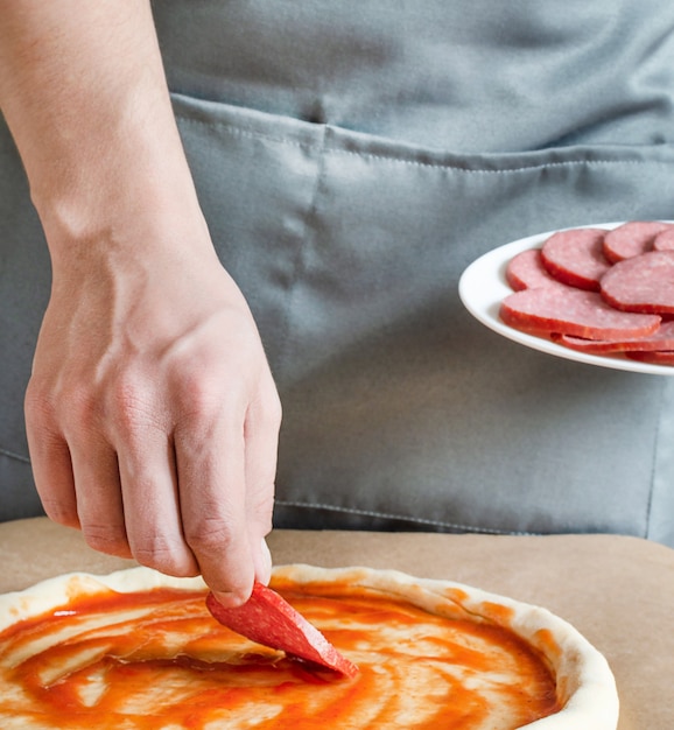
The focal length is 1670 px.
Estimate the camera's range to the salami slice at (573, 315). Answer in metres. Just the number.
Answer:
0.777
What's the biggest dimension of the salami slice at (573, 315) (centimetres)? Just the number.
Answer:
7.3
